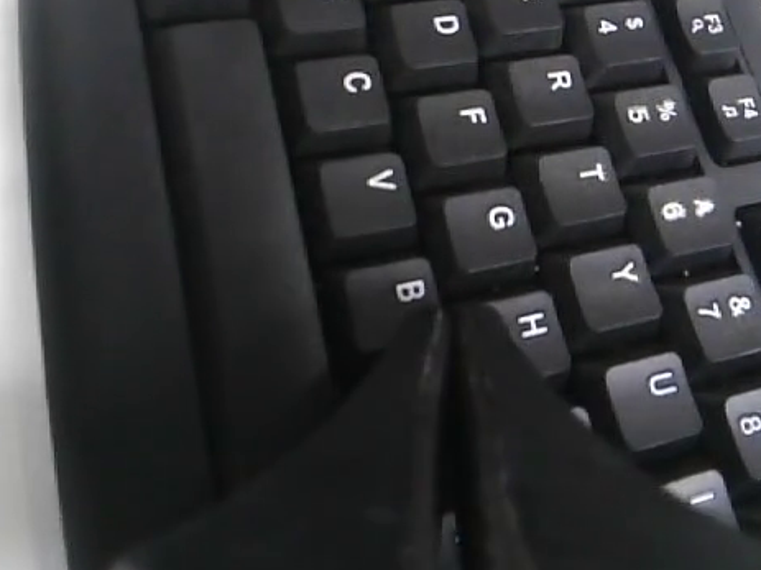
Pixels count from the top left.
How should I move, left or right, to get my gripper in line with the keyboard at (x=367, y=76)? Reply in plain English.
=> Left for the keyboard.
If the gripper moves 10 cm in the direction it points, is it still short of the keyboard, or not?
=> Nope.
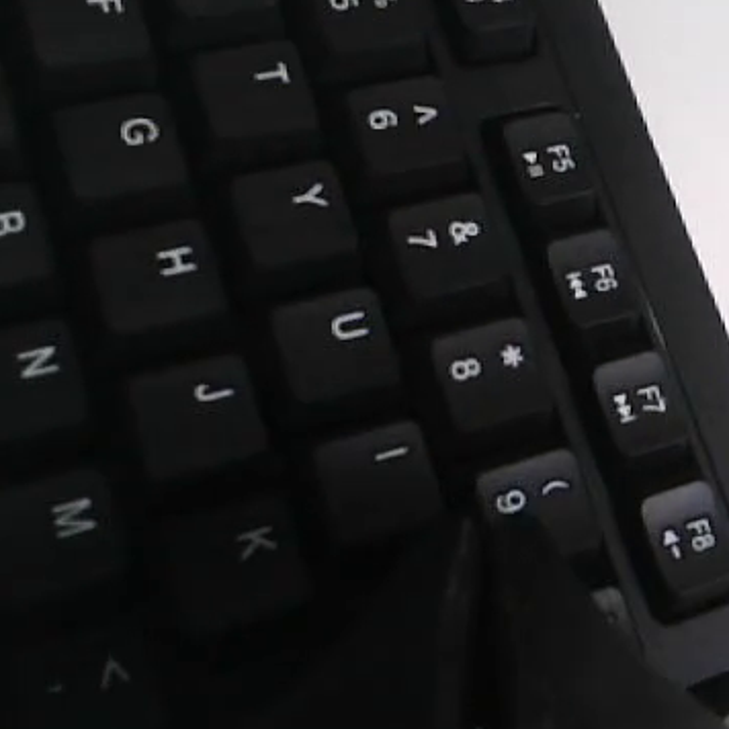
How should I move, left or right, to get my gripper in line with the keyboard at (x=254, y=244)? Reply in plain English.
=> Left for the keyboard.
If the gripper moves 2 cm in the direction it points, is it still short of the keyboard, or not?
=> Yep.
